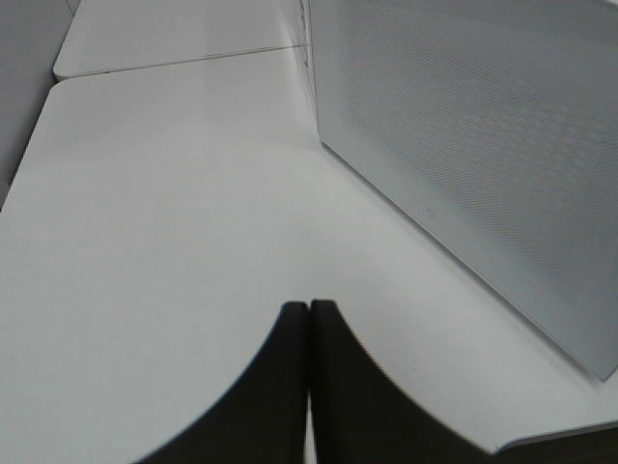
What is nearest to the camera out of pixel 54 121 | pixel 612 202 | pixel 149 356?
pixel 612 202

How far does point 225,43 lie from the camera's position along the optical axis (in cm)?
73.5

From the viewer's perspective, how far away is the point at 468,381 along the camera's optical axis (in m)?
0.360

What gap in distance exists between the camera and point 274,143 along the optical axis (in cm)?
56.6

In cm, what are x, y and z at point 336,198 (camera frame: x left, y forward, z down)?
(-3.1, 49.7, -1.3)

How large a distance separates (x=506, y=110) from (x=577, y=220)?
7.0 centimetres

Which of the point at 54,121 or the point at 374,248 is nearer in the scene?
the point at 374,248

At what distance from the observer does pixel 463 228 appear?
35.4 cm

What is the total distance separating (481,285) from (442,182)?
0.372ft

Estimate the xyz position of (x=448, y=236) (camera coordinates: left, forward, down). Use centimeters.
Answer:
(-11.3, 38.3, 2.0)

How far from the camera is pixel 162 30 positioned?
0.784 meters

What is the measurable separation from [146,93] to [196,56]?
0.104m

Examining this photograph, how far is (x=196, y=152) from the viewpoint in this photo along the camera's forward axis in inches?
22.39

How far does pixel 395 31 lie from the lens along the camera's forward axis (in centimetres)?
33.6

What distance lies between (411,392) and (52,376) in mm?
287

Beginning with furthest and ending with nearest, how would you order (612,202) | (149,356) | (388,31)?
(149,356) → (388,31) → (612,202)

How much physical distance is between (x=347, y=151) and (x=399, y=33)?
0.585 ft

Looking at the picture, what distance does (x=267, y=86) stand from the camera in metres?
0.648

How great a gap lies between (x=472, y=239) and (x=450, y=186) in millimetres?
42

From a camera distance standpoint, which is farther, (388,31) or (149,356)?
(149,356)

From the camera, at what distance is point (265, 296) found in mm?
425

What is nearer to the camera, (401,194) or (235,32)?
(401,194)

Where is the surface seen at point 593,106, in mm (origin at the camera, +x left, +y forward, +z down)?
(-129, 217, -47)
